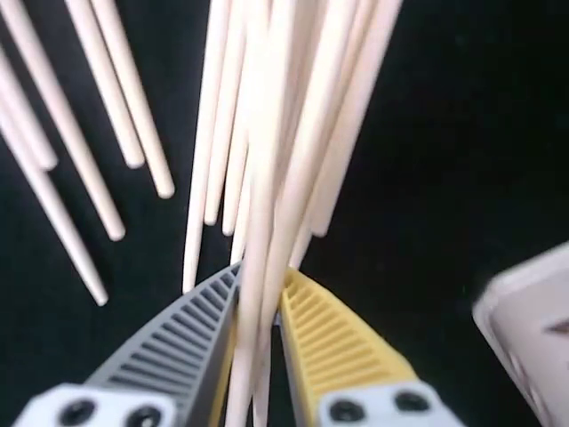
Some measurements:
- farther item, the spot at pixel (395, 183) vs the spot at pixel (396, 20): The spot at pixel (395, 183)
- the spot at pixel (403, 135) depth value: 12.8cm
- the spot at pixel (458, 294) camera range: 16.4cm
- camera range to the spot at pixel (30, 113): 12.4cm
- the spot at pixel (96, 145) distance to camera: 13.0cm
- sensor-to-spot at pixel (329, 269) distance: 15.6cm
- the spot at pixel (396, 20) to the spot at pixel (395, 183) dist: 5.1cm
